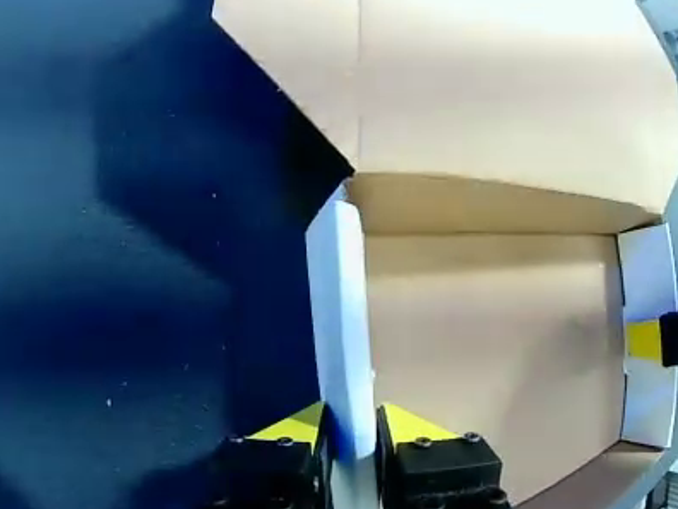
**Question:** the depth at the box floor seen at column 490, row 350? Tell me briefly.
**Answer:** Approximately 132 millimetres.

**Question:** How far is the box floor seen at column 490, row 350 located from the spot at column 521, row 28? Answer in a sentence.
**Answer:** I'd say 121 millimetres.

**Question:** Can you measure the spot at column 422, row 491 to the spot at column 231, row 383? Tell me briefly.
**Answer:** About 67 millimetres apart.

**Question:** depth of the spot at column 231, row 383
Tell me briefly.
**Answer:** Approximately 105 millimetres.

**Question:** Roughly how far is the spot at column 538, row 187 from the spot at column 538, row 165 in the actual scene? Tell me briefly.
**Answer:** Estimated: 7 millimetres.

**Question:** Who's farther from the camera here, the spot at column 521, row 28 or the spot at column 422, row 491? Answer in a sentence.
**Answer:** The spot at column 521, row 28 is deeper.

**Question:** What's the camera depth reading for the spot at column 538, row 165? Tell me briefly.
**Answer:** Estimated at 96 millimetres.

